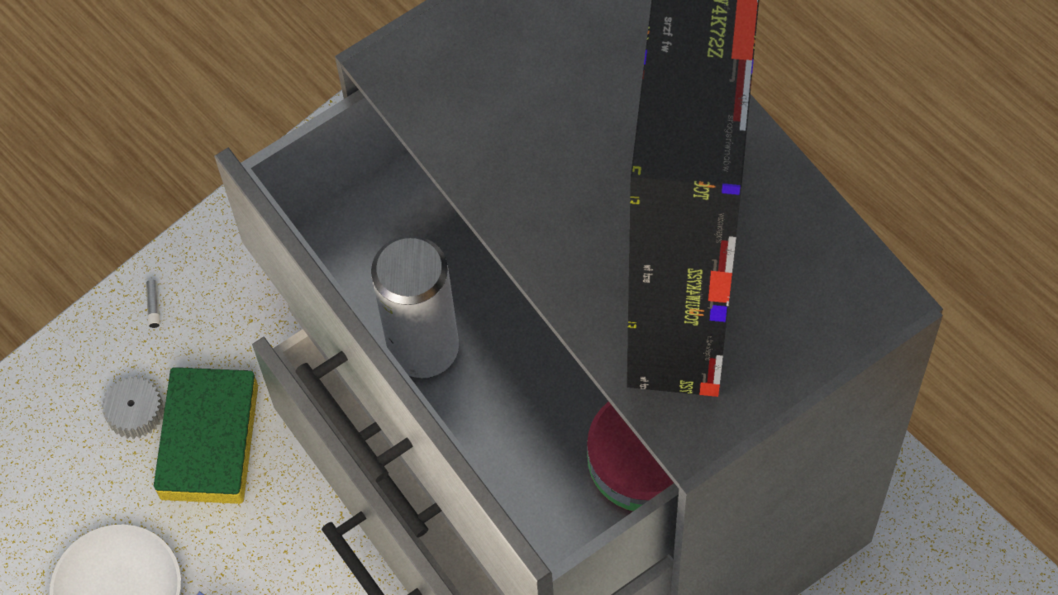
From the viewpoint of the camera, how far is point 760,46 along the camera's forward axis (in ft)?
9.466

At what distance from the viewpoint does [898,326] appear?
1489 mm

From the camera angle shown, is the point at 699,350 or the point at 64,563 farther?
the point at 64,563

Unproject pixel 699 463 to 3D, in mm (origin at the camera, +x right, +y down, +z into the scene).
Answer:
(111, 108, 1451)

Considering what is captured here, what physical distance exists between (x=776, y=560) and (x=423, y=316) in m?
0.380

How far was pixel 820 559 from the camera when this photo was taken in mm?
1829

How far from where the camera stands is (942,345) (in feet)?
8.834

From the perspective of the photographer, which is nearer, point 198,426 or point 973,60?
point 198,426

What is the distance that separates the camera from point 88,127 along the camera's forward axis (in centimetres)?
286.5

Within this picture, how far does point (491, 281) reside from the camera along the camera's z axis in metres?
1.675

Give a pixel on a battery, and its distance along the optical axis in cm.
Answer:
(153, 303), 200.6 cm

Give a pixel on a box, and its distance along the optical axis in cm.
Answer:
[687, 191], 122.2 cm

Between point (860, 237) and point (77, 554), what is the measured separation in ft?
2.499

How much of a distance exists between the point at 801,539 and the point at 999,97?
4.119ft

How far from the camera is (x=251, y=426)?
195.1 centimetres

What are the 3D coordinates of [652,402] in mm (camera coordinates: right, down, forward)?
(82, 70, 1470)

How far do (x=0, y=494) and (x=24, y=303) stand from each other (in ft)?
2.785

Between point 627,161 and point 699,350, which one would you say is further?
point 627,161

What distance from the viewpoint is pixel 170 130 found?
2.860 m
